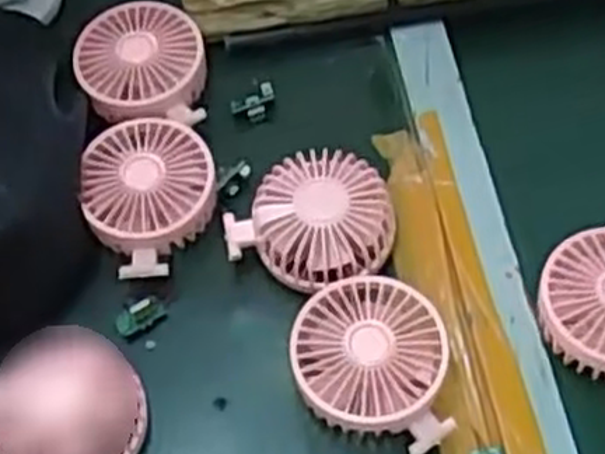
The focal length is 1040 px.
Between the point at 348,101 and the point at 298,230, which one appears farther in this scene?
the point at 348,101

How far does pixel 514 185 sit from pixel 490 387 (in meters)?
0.140

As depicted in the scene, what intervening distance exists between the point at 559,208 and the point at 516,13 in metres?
0.171

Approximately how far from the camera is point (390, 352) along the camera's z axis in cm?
59.6

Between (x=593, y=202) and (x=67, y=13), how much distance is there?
1.294 ft

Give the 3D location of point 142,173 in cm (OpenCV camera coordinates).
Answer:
(-10.3, -3.4, 66.3)

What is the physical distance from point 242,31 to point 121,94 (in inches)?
4.19

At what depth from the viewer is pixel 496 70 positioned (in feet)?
2.439

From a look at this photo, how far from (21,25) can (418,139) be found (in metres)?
0.292

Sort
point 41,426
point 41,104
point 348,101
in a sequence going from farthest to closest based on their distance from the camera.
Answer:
point 348,101
point 41,104
point 41,426

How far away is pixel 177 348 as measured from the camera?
0.650 m

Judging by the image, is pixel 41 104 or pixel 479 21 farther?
pixel 479 21

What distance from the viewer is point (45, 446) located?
59.4cm

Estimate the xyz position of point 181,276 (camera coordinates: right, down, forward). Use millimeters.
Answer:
(-78, 32, 666)

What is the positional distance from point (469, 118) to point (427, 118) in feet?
0.097

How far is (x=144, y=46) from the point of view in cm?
71.8

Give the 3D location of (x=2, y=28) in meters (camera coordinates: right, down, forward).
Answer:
(-0.213, -0.140, 0.728)

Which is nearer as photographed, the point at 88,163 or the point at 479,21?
the point at 88,163

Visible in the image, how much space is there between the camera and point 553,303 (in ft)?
2.030

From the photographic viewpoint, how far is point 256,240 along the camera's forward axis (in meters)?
0.650

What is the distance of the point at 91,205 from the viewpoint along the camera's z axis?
66.0 cm

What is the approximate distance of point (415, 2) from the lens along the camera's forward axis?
2.490ft

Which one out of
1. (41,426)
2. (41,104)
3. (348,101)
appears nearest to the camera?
(41,426)
